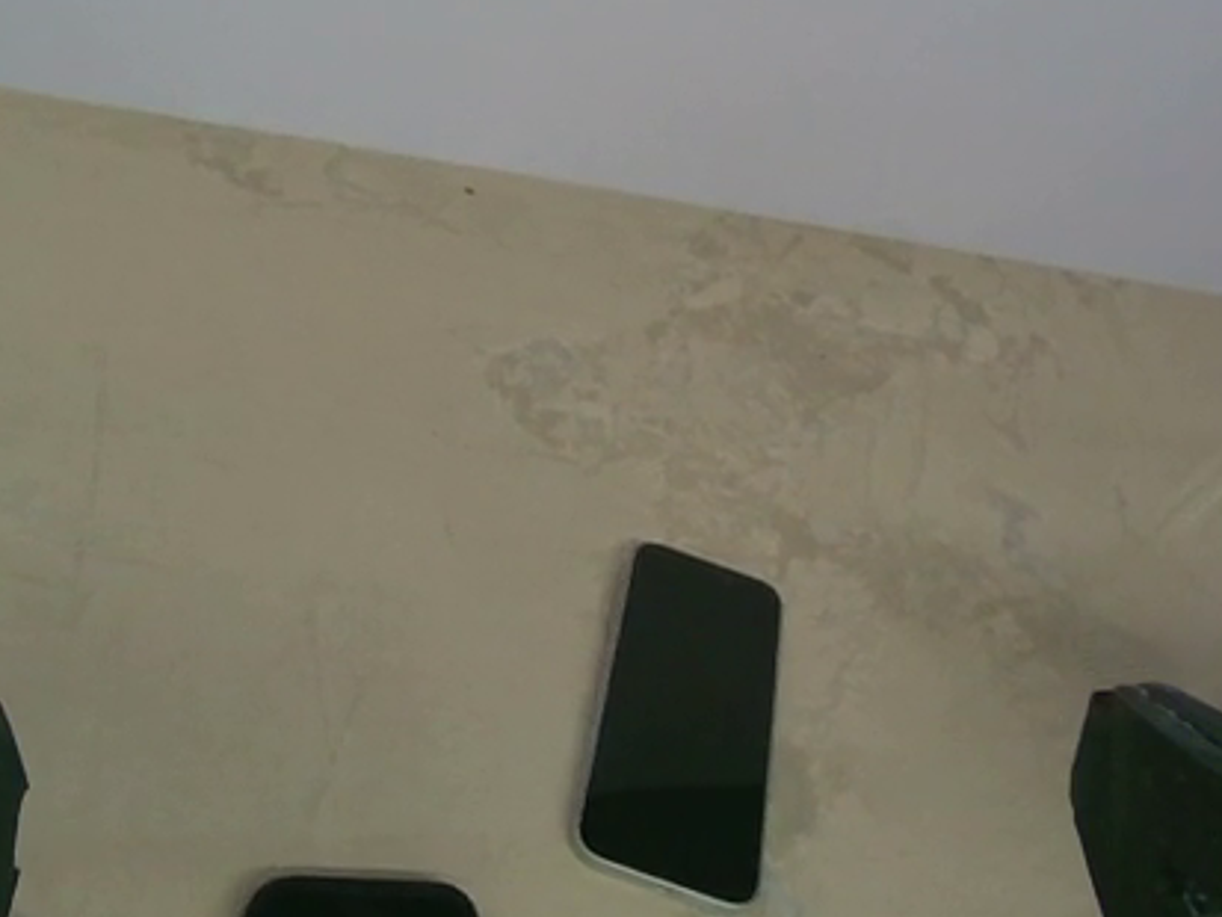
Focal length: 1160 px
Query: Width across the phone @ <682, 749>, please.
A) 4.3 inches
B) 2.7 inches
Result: B) 2.7 inches
